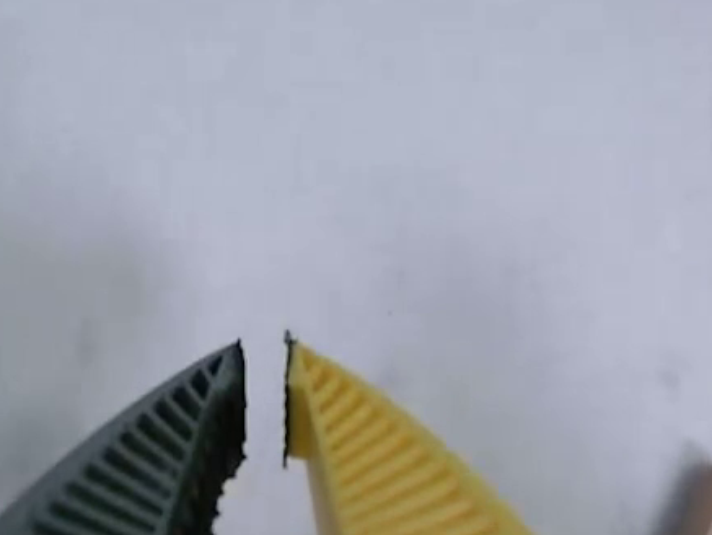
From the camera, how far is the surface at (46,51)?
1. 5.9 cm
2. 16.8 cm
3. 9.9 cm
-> 2. 16.8 cm
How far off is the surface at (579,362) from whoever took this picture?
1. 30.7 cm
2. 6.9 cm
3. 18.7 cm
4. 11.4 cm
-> 3. 18.7 cm
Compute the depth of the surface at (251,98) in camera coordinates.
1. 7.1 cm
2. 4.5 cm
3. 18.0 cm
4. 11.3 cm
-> 3. 18.0 cm
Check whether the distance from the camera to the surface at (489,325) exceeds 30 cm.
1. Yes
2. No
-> 2. No
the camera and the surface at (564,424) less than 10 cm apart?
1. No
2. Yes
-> 1. No
